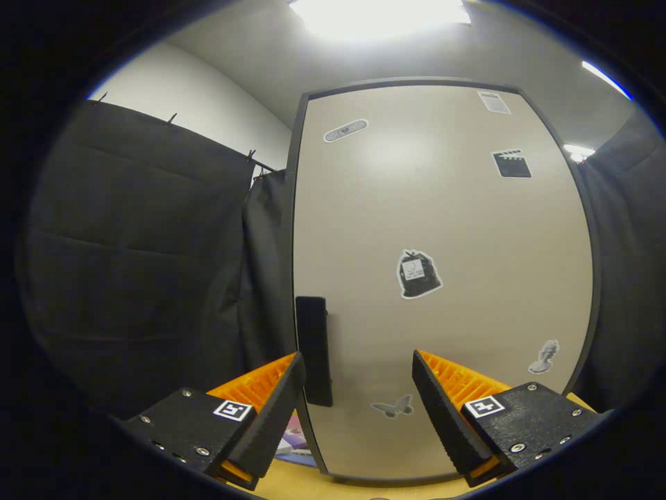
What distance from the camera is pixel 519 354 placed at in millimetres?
144

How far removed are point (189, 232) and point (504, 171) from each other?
3.260ft

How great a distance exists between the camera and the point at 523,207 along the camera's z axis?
0.165 metres

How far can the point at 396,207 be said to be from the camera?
216 mm

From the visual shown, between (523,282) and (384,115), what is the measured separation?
28.0cm

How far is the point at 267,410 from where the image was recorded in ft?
0.237

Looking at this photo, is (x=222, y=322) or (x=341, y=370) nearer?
(x=341, y=370)

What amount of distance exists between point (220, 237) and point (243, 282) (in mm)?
257

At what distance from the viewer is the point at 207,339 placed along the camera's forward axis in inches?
27.83

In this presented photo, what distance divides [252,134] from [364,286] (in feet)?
6.486

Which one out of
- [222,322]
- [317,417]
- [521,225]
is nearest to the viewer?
[521,225]

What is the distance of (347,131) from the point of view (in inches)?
9.94

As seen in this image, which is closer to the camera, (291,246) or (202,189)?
(291,246)

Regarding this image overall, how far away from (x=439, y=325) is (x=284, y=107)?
8.179 ft

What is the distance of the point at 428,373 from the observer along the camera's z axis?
0.335ft

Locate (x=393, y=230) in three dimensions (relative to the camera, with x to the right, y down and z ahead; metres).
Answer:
(0.060, -0.022, 0.213)

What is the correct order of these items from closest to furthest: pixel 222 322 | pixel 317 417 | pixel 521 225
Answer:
pixel 521 225
pixel 317 417
pixel 222 322

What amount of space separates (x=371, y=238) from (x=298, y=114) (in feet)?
0.873

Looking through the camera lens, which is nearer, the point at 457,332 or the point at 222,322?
the point at 457,332

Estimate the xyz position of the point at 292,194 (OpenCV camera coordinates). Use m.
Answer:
(-0.051, -0.078, 0.264)

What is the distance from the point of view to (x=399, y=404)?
18.0 centimetres

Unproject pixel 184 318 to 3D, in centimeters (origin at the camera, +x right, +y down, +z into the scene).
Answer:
(-55.9, 27.7, 65.6)

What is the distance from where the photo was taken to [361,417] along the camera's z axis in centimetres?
19.0
